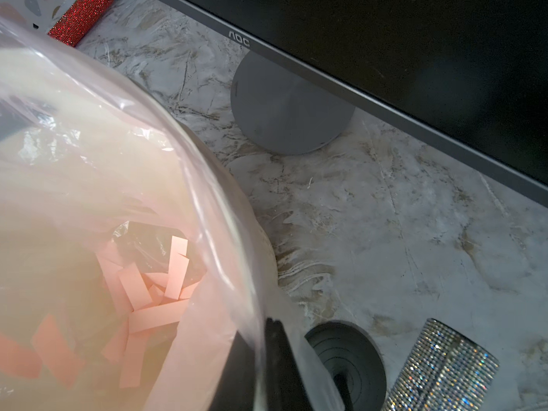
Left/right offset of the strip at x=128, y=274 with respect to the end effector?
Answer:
Left by 6.1 inches
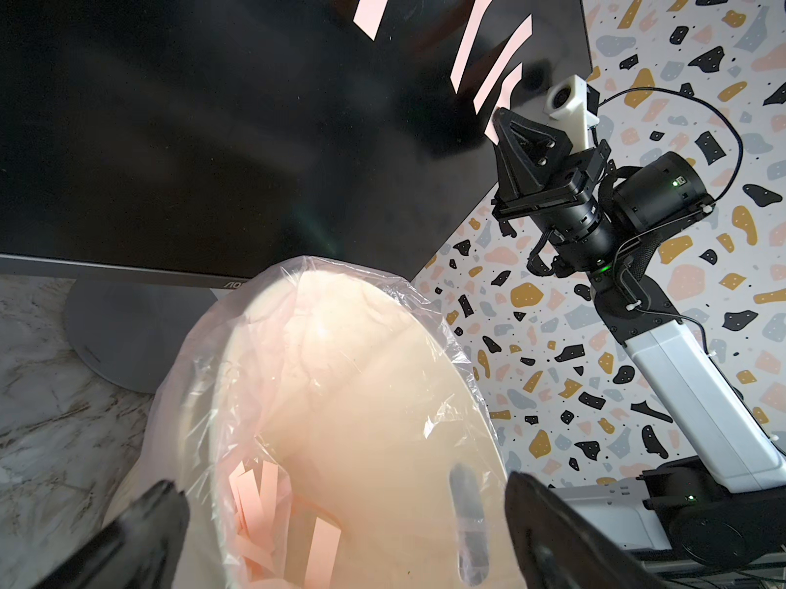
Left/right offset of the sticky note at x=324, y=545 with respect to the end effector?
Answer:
Left by 0.6 inches
